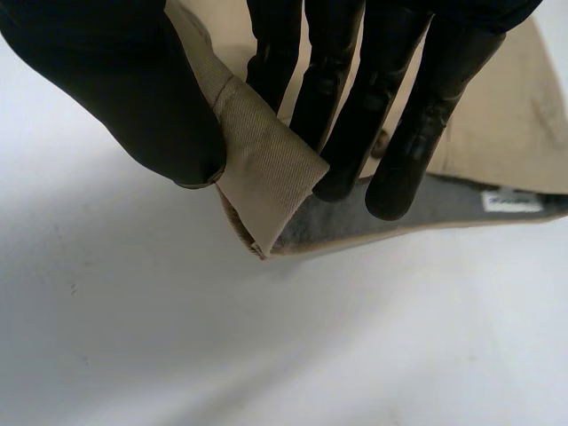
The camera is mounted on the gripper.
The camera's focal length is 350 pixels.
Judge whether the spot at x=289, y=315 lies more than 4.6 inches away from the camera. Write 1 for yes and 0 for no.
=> 1
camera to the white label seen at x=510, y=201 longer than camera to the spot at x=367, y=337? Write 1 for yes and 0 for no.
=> 1
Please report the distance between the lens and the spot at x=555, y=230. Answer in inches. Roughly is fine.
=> 12
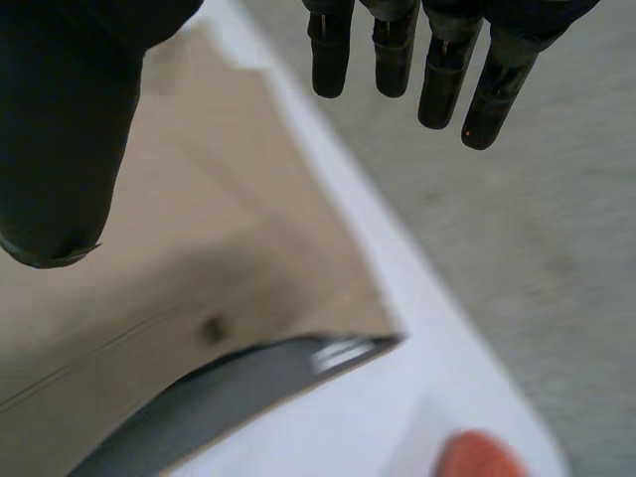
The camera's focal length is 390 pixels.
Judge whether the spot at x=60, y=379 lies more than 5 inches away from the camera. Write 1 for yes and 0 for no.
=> 1
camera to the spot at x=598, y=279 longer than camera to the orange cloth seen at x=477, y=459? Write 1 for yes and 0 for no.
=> 1
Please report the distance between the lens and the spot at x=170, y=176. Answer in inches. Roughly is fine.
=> 14
